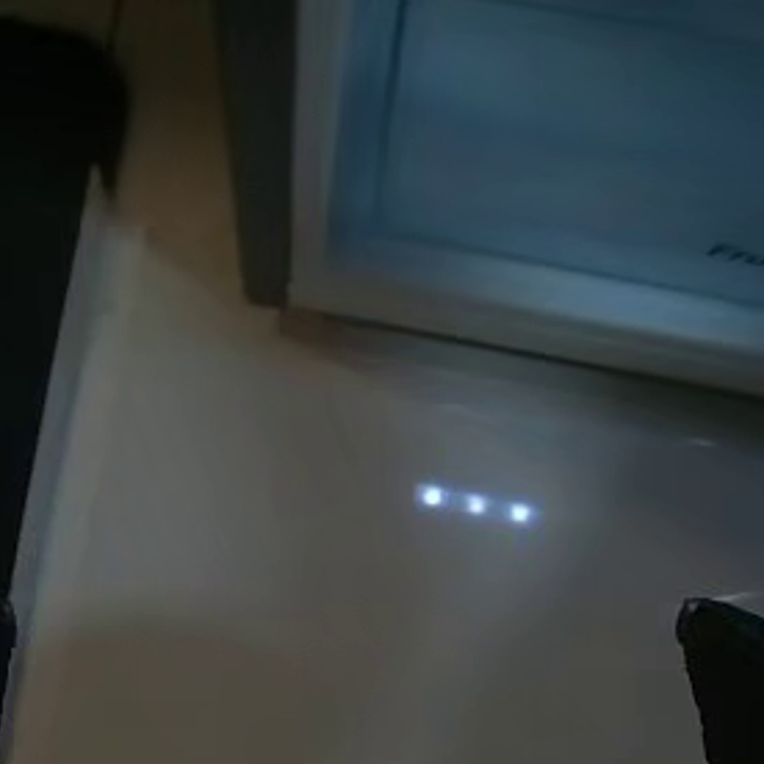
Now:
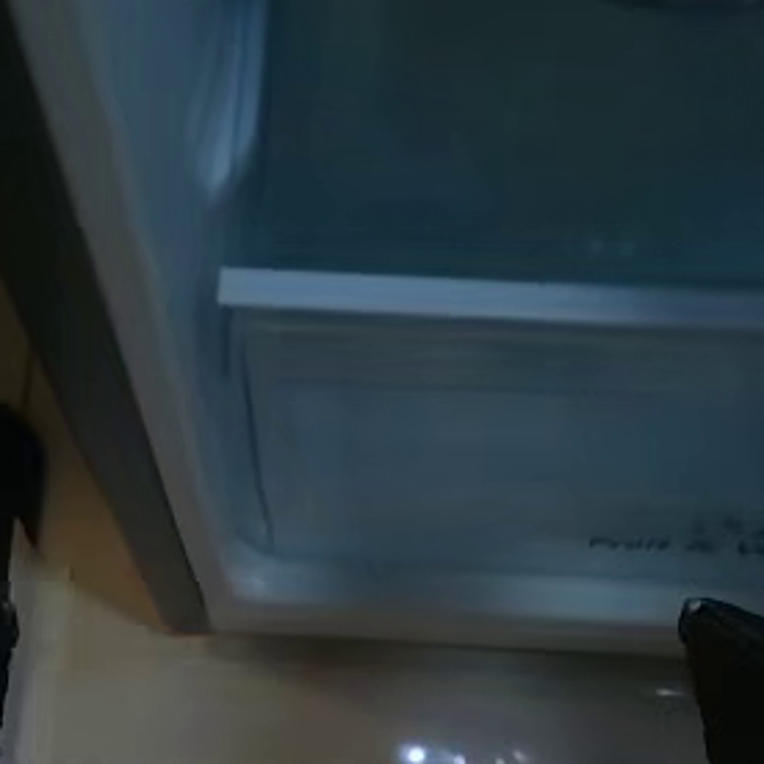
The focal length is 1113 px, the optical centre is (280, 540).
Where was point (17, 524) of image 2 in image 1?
[95, 170]
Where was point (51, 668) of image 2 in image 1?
[114, 326]
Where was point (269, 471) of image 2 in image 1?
[398, 117]
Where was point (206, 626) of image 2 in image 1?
[283, 299]
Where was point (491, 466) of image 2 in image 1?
[640, 139]
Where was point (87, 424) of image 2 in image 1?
[228, 15]
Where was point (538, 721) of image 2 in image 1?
[603, 444]
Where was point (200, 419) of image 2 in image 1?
[350, 28]
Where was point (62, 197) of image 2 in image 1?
out of view
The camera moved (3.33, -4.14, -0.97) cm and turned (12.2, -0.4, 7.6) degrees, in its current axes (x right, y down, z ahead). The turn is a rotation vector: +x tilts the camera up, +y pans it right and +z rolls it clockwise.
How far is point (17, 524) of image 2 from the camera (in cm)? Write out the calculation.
In image 1: (95, 170)
Lens distortion: small
Without the rotation = (95, 170) rotated by (-12.2, 0.4, -7.6) degrees = (81, 444)
Disparity in y = 444 − 524 = -80 px
Pixels from centre = 444 − 540 = -96 px
Depth = (focal length × move down − pixels from centre × move ahead) / disparity = (1113 × (-4.14) − (-96) × (-0.97)) / (-80) = (-4607.82 − 93.12) / (-80) = -4700.94 / (-80) = 58.8 cm
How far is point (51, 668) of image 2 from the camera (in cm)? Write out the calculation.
In image 1: (114, 326)
Lens distortion: small
Without the rotation = (114, 326) rotated by (-12.2, 0.4, -7.6) degrees = (114, 588)
Disparity in y = 588 − 668 = -80 px
Pixels from centre = 588 − 540 = 48 px
Depth = (focal length × move down − pixels from centre × move ahead) / disparity = (1113 × (-4.14) − 48 × (-0.97)) / (-80) = (-4607.82 − (-46.56)) / (-80) = -4561.26 / (-80) = 57.0 cm
